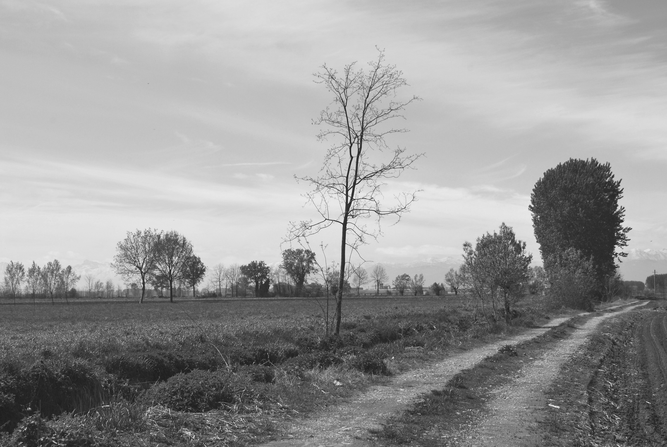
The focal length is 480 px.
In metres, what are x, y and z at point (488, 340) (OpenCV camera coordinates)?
(6.54, 4.93, 20.09)

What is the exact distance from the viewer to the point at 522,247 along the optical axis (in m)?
34.4

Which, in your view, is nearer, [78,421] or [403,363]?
[78,421]

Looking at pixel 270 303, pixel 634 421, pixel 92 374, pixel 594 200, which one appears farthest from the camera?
pixel 270 303

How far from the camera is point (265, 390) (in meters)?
10.2

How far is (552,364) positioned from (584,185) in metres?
45.7

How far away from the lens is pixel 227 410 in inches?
351

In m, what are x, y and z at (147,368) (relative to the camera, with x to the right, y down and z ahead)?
(-5.20, 4.05, 13.32)

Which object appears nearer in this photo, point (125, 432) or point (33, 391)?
point (125, 432)

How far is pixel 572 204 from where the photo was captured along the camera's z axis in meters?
54.2

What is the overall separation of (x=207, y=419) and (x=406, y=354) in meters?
8.82

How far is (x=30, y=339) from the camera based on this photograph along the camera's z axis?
1891cm

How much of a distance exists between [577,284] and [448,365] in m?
37.3

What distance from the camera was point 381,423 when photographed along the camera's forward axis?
8164 mm

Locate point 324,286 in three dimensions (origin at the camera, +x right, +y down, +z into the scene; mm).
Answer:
(-304, 2191, 16703)

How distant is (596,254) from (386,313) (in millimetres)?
31126

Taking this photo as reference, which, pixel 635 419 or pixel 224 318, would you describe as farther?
pixel 224 318

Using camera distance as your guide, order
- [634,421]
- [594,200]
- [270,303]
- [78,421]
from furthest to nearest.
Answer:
[270,303]
[594,200]
[634,421]
[78,421]

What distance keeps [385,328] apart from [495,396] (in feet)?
44.5

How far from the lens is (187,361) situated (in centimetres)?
1427

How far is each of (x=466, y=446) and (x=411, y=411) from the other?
5.60ft

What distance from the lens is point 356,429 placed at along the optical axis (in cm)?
778

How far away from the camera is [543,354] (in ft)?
55.0
